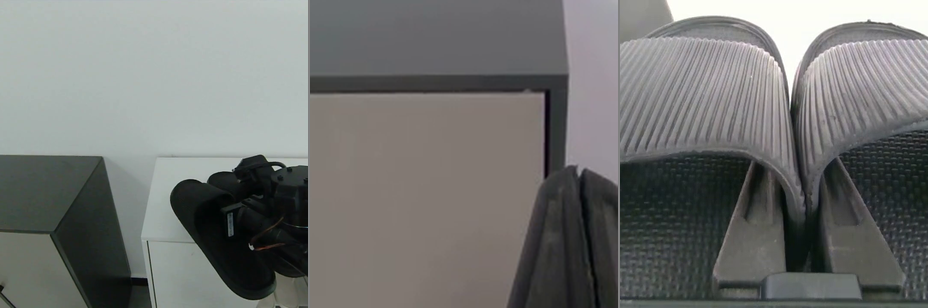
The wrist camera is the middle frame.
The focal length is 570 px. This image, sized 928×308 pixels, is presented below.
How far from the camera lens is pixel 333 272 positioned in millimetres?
388

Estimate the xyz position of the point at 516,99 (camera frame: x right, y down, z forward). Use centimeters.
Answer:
(2.8, -2.7, 29.8)

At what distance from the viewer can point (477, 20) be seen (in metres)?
0.362

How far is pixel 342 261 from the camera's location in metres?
0.381

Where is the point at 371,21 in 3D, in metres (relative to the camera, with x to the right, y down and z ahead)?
(-0.054, -0.079, 0.369)

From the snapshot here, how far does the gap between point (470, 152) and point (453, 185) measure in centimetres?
2.5

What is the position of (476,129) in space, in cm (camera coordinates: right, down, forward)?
(0.7, -1.2, 31.1)

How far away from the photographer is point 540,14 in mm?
366

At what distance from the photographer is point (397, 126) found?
1.040 feet

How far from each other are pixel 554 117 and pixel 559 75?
2.3 cm

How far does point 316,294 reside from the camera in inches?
15.88

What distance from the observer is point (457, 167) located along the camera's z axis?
327mm

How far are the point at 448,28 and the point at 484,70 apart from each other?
6.3cm

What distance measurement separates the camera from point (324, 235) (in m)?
0.369

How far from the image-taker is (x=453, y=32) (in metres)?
0.348
